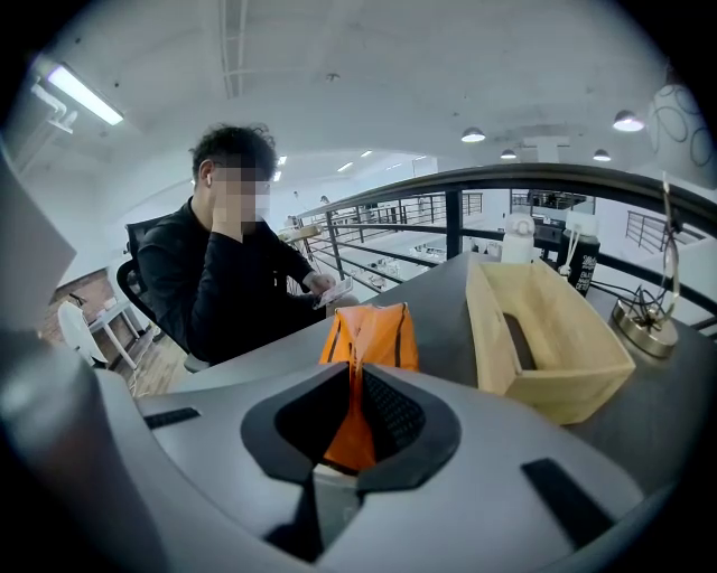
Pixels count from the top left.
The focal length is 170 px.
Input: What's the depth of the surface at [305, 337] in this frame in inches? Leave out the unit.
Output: 10.7
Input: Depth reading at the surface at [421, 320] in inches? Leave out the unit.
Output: 10.1
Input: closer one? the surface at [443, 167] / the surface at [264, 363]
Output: surface at [264, 363]
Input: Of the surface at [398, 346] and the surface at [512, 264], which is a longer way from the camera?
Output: surface at [512, 264]
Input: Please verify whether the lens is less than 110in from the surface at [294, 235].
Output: yes
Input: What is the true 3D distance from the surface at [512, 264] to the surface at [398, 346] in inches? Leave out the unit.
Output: 9.6
